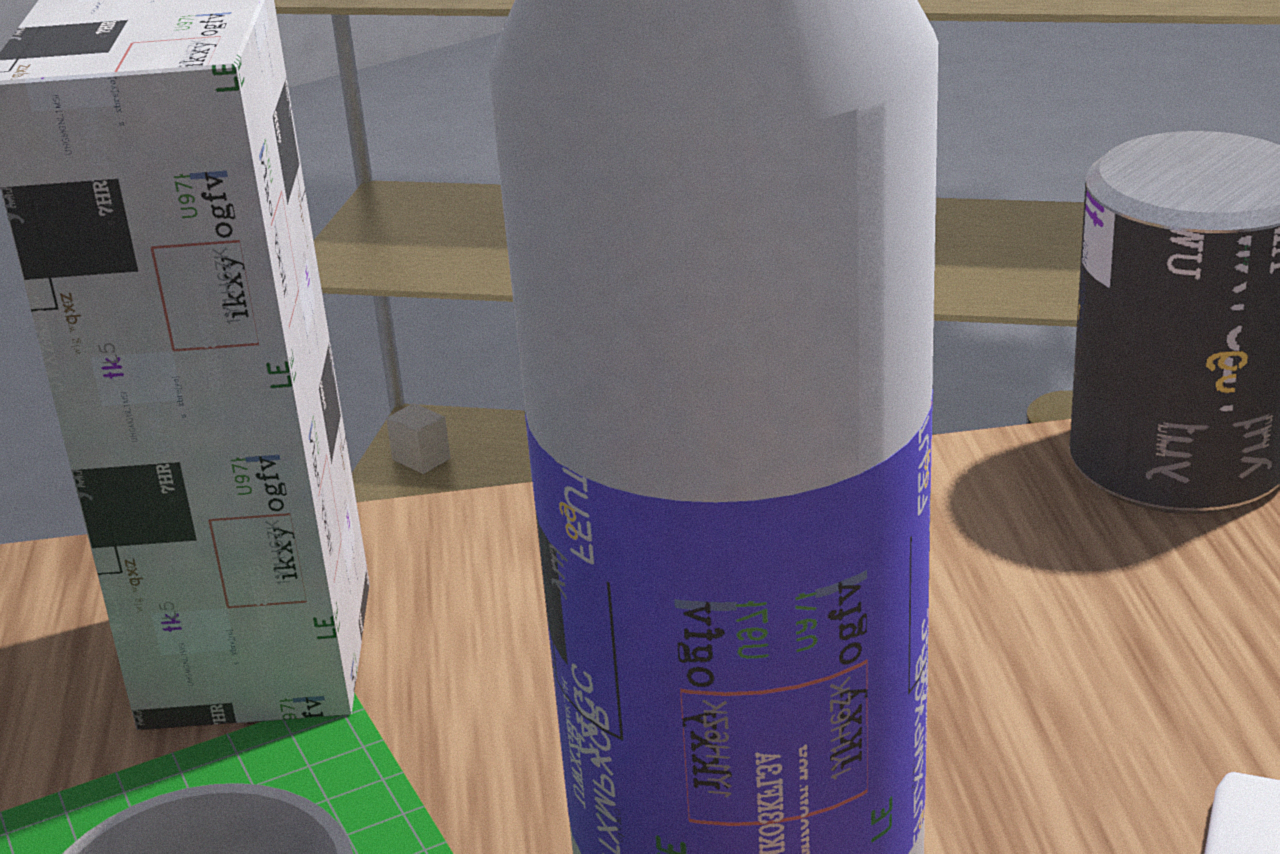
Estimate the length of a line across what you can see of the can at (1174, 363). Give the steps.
Physical size ≈ 12.6 cm
Edge pixels: (1174, 132), (1174, 512)
Size in the image = 512 − 132 = 380 px
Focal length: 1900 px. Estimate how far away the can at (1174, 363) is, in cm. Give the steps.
Distance = focal length × physical size / size in the image = 1900 × 12.6 / 380 = 63.0 cm
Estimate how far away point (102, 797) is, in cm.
54.6
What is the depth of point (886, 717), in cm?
41.9
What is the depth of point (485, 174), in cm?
309.9
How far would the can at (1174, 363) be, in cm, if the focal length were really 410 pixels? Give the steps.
Distance = focal length × physical size / size in the image = 410 × 12.6 / 380 = 13.6 cm
